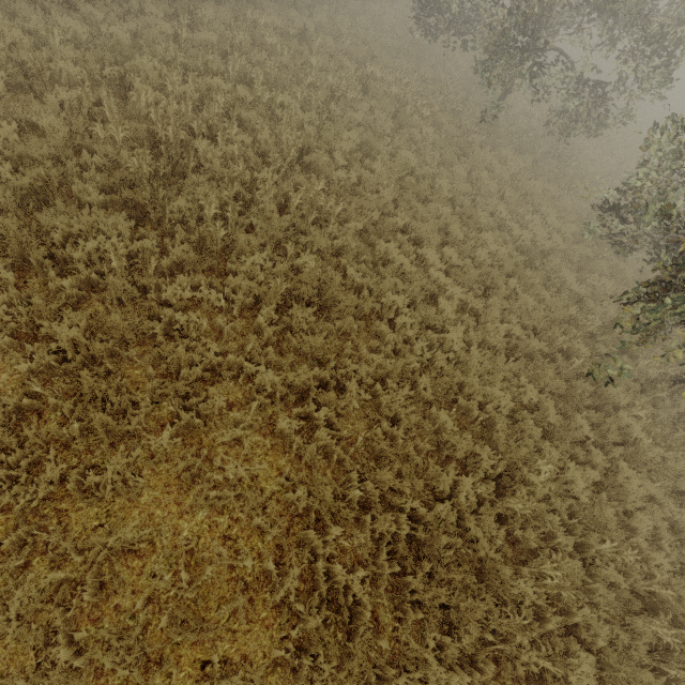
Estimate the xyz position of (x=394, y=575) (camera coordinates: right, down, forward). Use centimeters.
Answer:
(72, 323, 475)

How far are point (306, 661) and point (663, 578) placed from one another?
5847 millimetres

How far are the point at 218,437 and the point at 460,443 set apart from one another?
3922mm

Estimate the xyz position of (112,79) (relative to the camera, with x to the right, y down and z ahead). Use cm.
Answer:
(-526, -602, 785)

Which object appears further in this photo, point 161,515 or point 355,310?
point 355,310

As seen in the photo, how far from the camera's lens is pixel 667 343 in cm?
1000

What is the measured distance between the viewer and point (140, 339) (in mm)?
5230

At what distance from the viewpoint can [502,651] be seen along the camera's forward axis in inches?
182

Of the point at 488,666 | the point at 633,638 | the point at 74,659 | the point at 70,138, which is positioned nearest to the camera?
the point at 74,659

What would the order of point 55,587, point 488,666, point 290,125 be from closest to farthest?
point 55,587 < point 488,666 < point 290,125

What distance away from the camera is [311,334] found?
21.0ft

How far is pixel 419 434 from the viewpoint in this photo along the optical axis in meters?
6.09

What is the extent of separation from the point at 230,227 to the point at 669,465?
10324 millimetres

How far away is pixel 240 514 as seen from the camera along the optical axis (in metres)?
4.27

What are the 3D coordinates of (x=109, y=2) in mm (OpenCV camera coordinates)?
(-6377, -9310, 9383)

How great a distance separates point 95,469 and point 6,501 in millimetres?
796

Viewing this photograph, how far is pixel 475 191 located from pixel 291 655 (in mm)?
12372

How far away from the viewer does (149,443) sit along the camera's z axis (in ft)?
14.9

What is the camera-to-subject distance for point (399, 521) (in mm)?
4906

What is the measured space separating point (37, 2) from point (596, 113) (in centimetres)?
1854

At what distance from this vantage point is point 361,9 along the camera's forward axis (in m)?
17.2

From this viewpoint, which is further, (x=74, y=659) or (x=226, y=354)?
(x=226, y=354)

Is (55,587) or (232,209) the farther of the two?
(232,209)
